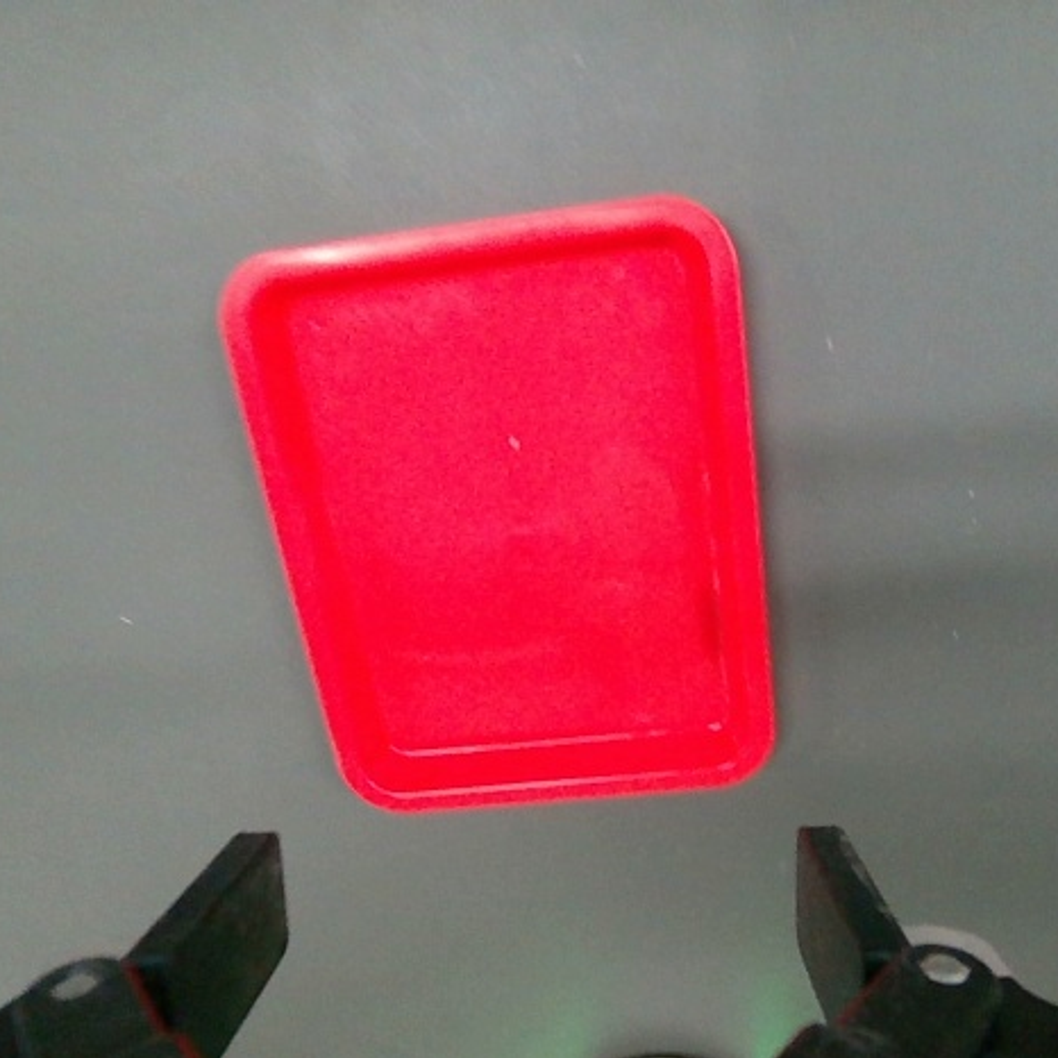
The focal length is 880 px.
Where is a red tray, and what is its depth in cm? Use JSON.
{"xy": [498, 407], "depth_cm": 48.7}
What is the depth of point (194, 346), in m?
0.484
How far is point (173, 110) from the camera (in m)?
0.444
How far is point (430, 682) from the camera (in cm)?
54.7
